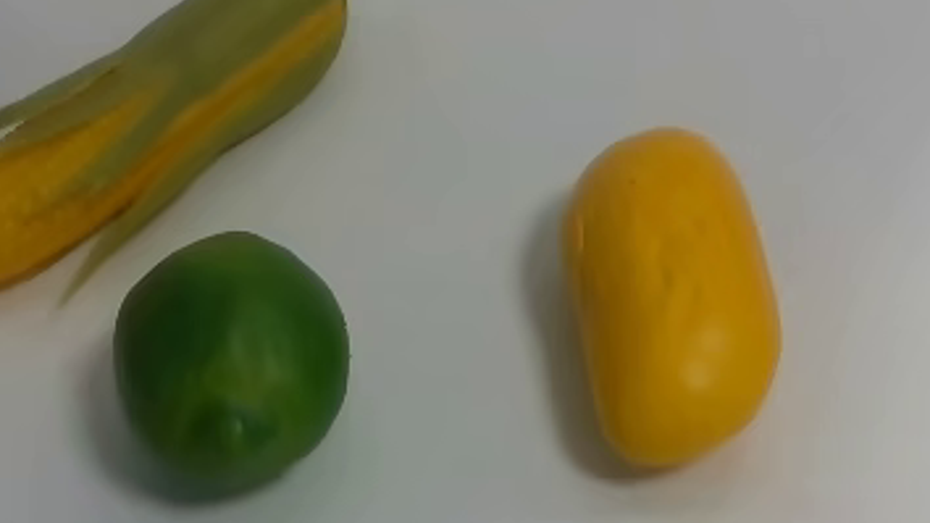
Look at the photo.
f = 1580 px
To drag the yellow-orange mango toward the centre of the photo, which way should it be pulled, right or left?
left
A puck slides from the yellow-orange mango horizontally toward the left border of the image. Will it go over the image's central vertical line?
yes
